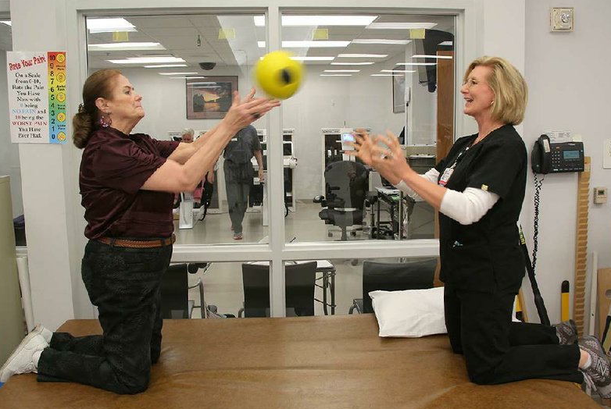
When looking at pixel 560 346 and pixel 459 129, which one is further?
pixel 459 129

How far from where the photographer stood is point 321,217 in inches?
127

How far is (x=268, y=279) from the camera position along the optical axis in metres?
2.97

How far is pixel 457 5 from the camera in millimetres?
2815

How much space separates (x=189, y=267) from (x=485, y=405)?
189 centimetres

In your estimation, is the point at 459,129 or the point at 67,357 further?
the point at 459,129

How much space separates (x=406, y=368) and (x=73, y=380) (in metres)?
1.43

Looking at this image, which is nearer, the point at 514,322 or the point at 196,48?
the point at 514,322

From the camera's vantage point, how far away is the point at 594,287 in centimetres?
296

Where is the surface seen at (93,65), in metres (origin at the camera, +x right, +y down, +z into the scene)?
(-1.28, -0.84, 2.90)

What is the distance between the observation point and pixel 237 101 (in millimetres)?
1832

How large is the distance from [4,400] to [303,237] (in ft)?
5.73

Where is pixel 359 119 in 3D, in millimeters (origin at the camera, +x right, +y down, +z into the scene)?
(345, -551, 3104)

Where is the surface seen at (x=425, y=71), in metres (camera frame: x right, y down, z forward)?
(0.77, -0.85, 3.09)

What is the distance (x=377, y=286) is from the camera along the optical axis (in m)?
2.94

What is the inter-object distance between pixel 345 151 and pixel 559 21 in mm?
1466

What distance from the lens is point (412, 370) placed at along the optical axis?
2104 mm

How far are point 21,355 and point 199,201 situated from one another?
138 centimetres

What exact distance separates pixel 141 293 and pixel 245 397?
599 mm

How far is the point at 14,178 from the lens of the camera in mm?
3245

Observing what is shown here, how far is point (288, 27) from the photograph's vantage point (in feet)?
9.50
